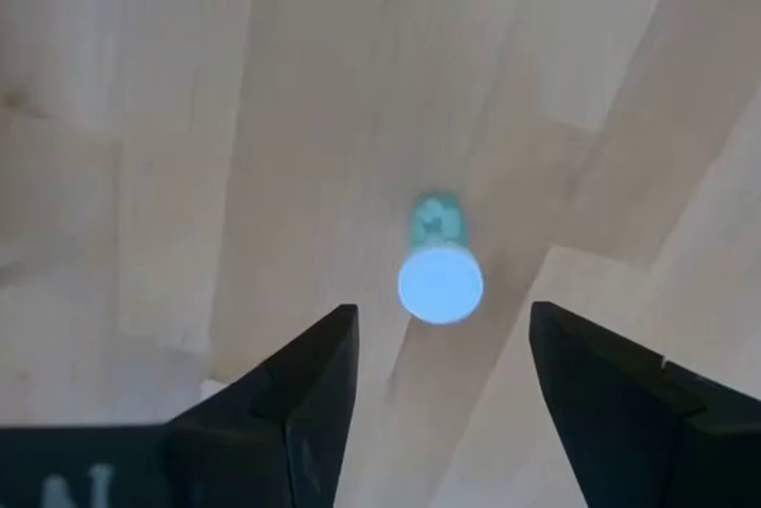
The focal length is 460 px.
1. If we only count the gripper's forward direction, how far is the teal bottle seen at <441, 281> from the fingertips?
3.1 centimetres
